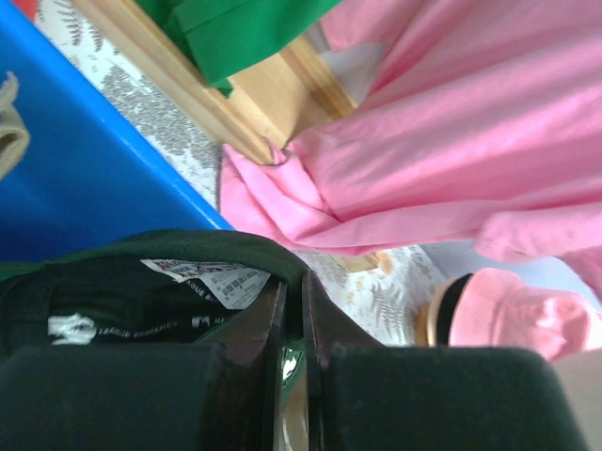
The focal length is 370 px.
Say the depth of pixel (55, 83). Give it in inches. 8.4 in
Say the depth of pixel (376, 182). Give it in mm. 425 mm
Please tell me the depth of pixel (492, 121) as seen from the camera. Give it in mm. 355 mm
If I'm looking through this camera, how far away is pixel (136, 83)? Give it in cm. 38.5 cm
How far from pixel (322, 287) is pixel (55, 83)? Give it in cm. 20.7 cm
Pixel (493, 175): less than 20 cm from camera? no
